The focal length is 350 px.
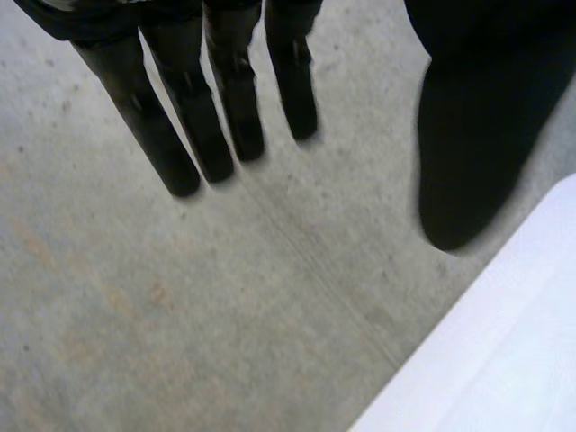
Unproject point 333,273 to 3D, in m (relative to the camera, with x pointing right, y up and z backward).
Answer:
(0.087, -0.106, -0.691)

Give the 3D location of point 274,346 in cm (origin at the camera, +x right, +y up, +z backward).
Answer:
(-2.5, -23.0, -63.4)

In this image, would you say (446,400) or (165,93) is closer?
(446,400)

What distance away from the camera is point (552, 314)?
0.524 m

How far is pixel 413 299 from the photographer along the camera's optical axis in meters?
0.725

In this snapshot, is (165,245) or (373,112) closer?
(165,245)

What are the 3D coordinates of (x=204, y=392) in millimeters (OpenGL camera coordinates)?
(-141, -292, -589)

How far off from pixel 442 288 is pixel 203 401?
519 mm

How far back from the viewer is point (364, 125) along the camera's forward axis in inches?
30.52

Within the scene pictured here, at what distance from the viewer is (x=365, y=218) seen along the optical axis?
732 mm

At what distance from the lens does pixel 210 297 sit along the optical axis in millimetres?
622

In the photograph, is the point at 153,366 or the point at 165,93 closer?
the point at 153,366

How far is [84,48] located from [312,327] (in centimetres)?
62.3

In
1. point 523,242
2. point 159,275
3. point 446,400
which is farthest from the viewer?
point 523,242

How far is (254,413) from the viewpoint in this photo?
1.979ft

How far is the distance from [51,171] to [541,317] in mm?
824

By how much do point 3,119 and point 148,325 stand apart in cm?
42.8

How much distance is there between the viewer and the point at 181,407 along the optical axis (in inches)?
22.69

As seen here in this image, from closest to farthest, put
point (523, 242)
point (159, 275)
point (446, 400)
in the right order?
point (446, 400), point (159, 275), point (523, 242)

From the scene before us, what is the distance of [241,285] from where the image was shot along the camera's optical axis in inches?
25.21

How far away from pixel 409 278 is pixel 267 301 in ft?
0.994

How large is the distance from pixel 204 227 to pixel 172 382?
0.267 m

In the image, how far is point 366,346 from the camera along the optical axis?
680mm
